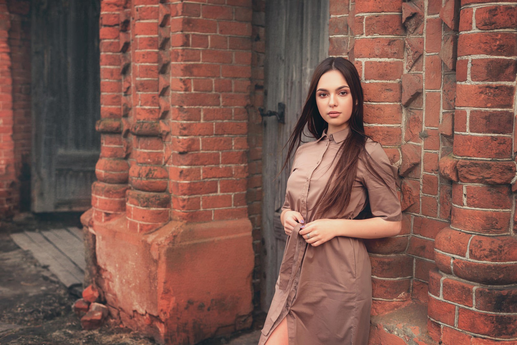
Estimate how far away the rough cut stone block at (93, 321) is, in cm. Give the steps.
Edges: (80, 319), (104, 319)
Real span ≈ 17.7 cm
Span in pixels = 104 − 80 = 24 px
Focal length ≈ 530 px
Distance from the camera = focal length × real span ÷ span in pixels = 530 × 17.7 ÷ 24 = 390.9 cm
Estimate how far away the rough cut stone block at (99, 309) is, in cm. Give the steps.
Edges: (89, 306), (108, 312)
Real span ≈ 15.4 cm
Span in pixels = √((108 − 89)² + (312 − 306)²) = 20 px
Distance from the camera = focal length × real span ÷ span in pixels = 530 × 15.4 ÷ 20 = 408.1 cm
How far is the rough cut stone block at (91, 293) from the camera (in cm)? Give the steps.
Edges: (91, 284), (91, 302)
Real span ≈ 14.6 cm
Span in pixels = 302 − 284 = 18 px
Distance from the camera = focal length × real span ÷ span in pixels = 530 × 14.6 ÷ 18 = 429.9 cm
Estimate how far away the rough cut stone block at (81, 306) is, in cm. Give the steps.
Edges: (89, 302), (78, 315)
Real span ≈ 14.1 cm
Span in pixels = √((89 − 78)² + (315 − 302)²) = 17 px
Distance from the camera = focal length × real span ÷ span in pixels = 530 × 14.1 ÷ 17 = 439.6 cm
